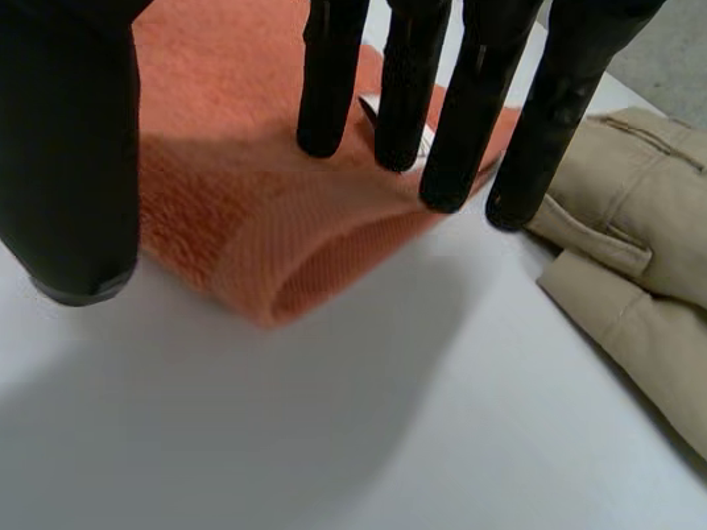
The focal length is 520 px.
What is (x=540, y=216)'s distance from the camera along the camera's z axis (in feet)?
0.708

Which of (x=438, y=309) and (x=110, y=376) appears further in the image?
(x=438, y=309)

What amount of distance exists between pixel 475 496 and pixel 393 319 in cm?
5.4

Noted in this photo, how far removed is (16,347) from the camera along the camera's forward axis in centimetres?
10.5

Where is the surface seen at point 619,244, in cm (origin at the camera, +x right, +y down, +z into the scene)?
(9.8, -0.8, 19.6)

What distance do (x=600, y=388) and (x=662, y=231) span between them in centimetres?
6.0

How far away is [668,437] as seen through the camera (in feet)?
0.593

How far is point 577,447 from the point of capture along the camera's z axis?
0.160 meters

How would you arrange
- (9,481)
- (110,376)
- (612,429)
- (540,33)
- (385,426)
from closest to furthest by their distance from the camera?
(9,481)
(110,376)
(385,426)
(612,429)
(540,33)

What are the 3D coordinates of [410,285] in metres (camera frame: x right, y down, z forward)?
(0.019, 0.007, 0.174)

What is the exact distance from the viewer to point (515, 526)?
132 mm

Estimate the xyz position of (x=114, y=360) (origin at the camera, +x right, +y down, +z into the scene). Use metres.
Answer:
(-0.054, 0.021, 0.113)

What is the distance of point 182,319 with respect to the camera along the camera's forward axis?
12.7cm

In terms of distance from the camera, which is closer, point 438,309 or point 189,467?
point 189,467

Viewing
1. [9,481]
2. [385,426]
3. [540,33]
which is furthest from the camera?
[540,33]

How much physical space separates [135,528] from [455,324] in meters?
0.111

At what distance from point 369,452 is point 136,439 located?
0.055m

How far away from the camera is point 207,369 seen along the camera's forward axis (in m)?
0.122

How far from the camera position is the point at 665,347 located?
18.4 cm

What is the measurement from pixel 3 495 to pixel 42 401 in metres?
0.019

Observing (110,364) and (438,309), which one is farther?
(438,309)

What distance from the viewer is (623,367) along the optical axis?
0.191m
